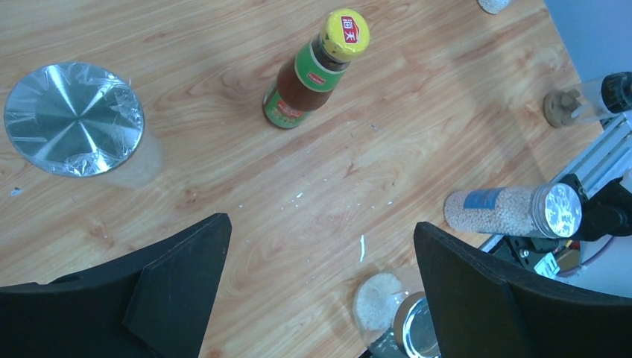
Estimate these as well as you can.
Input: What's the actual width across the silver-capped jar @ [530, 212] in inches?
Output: 2.2 inches
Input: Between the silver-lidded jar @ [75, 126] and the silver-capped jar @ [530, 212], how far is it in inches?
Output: 15.8 inches
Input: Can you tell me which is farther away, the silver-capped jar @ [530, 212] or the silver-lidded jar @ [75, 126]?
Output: the silver-capped jar
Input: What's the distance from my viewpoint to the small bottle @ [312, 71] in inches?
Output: 9.8 inches
